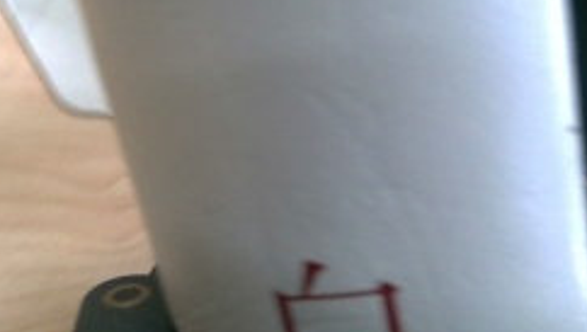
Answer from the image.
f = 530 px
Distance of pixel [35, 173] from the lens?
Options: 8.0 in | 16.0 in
8.0 in
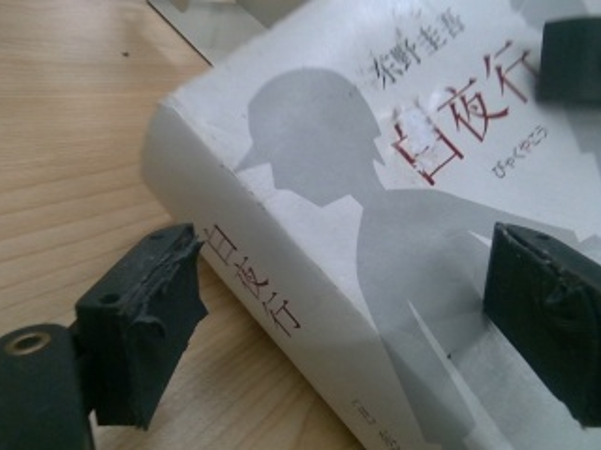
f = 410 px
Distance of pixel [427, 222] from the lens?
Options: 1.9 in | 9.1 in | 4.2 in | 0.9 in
4.2 in
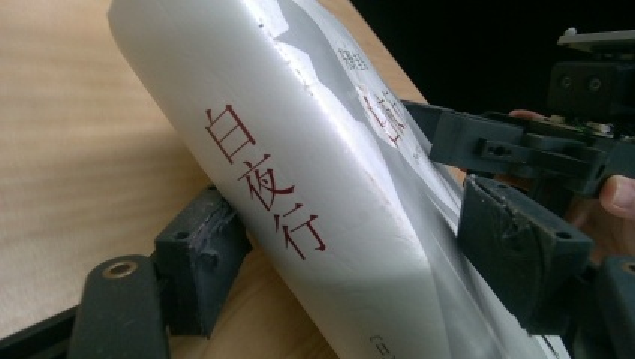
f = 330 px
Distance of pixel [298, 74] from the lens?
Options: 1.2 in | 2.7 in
2.7 in
